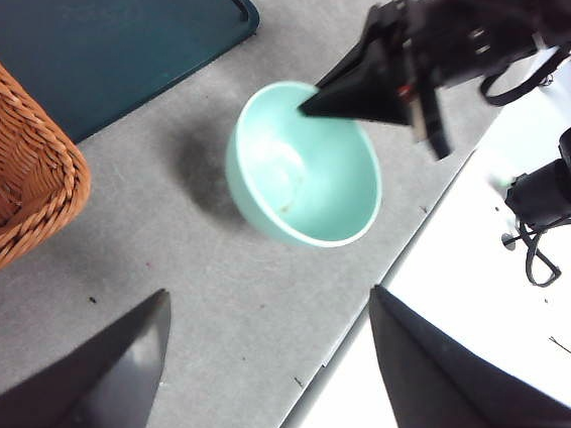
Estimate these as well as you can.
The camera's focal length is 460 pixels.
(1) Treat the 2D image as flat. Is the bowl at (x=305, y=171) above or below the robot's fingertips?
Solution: above
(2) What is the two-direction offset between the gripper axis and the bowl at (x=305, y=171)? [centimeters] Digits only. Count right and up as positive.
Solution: (2.7, -4.8)
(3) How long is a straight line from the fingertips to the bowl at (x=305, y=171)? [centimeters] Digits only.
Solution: 26.6
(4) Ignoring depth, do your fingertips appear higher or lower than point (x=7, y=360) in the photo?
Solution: higher
